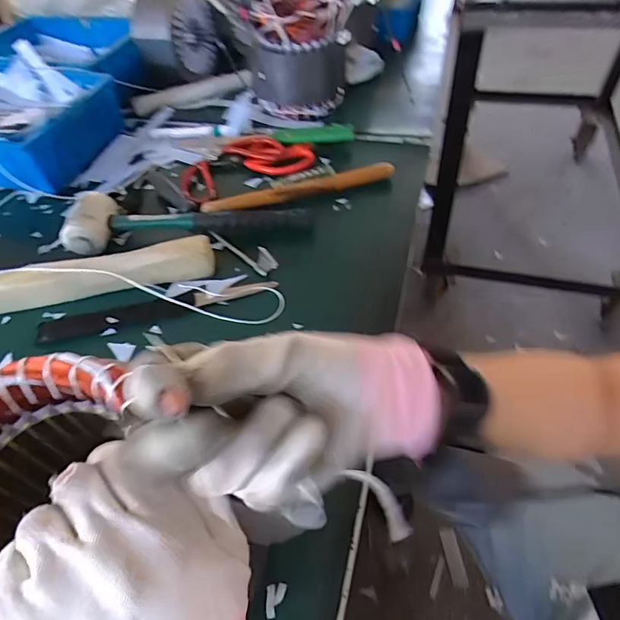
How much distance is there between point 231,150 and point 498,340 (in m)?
0.974

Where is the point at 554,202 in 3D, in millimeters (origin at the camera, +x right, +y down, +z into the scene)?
(937, -413, 1704)

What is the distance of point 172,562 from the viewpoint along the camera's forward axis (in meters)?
0.180

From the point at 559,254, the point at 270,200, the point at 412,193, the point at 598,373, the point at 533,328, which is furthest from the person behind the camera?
the point at 559,254

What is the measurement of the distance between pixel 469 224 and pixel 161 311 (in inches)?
52.19

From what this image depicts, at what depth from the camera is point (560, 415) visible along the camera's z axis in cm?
30.9

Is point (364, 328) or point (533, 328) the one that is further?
point (533, 328)

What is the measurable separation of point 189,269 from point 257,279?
73mm

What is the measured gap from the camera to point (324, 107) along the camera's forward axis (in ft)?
2.258

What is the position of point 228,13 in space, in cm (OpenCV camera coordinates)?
(-10.7, -39.0, 58.3)

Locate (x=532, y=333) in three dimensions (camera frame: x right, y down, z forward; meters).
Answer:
(0.646, 0.067, 1.290)

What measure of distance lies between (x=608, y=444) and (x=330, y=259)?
0.431 metres

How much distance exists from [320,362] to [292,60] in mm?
581

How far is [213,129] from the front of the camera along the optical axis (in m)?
0.661

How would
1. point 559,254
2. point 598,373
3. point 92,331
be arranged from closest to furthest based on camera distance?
point 598,373 < point 92,331 < point 559,254

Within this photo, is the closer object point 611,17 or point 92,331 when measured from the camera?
point 92,331

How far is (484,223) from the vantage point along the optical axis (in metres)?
1.573

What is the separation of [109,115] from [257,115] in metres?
0.214

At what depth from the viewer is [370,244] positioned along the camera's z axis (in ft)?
2.121

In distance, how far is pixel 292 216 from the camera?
0.517 m

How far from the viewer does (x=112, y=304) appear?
0.478m

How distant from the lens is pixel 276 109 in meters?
0.684
